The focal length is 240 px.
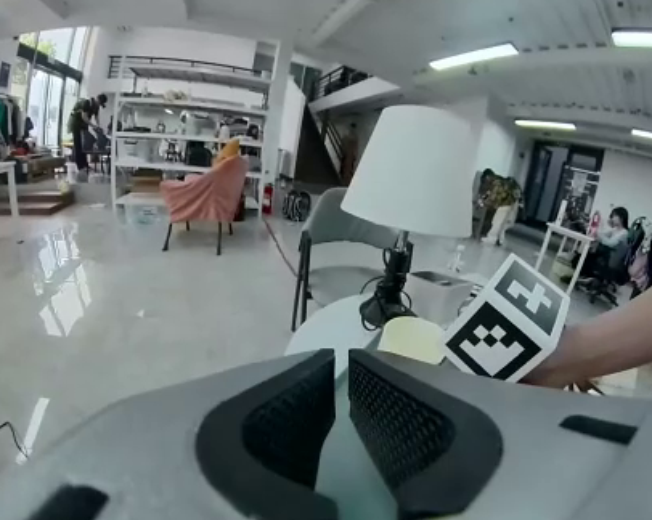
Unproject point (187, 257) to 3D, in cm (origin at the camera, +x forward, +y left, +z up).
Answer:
(189.2, 116.2, 0.2)

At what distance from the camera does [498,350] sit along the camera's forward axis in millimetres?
147

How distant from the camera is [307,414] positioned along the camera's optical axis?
0.09 m

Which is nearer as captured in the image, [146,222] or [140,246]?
[140,246]

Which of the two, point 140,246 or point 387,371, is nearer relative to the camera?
point 387,371

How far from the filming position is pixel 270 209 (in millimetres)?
3527

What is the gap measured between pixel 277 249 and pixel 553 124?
5.33 m

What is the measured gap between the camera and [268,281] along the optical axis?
5.818 feet

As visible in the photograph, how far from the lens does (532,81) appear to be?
2360 millimetres

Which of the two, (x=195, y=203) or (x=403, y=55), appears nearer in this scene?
(x=195, y=203)

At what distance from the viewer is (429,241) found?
11.429 feet

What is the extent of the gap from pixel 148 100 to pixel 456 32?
12.870 feet

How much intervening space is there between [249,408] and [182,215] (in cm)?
223.2

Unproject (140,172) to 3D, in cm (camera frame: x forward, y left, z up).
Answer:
(262.7, 245.1, 108.4)

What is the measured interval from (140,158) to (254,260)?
7.012 ft

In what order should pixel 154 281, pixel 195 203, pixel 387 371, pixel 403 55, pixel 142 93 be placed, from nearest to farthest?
pixel 387 371 → pixel 154 281 → pixel 195 203 → pixel 142 93 → pixel 403 55

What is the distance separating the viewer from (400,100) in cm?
446.3

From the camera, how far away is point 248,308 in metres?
1.44

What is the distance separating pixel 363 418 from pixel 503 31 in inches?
145.16

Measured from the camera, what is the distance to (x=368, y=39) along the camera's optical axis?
2.66 m

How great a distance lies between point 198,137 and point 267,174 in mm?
1144

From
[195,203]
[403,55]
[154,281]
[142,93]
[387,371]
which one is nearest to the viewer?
[387,371]

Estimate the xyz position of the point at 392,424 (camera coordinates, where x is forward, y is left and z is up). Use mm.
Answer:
(79, -23, -61)
